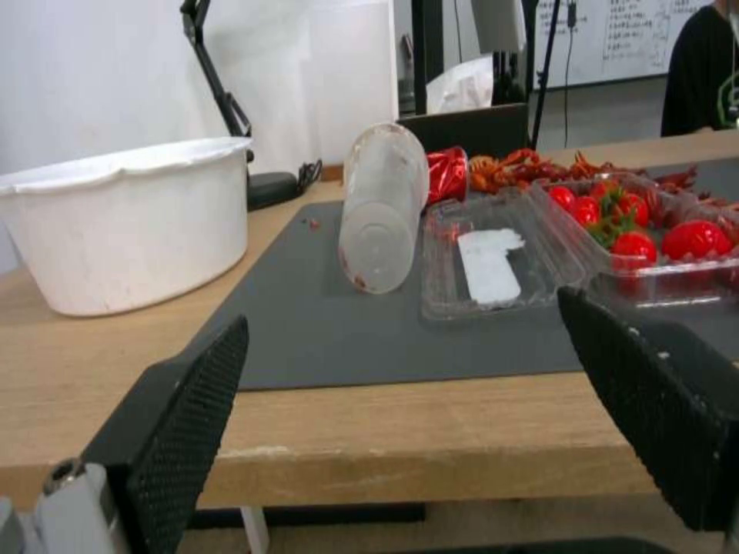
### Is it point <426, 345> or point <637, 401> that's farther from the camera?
point <426, 345>

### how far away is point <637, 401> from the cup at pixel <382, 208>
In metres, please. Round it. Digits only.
0.21

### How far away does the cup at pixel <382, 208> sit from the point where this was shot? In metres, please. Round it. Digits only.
0.27

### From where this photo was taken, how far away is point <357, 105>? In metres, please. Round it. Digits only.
0.72

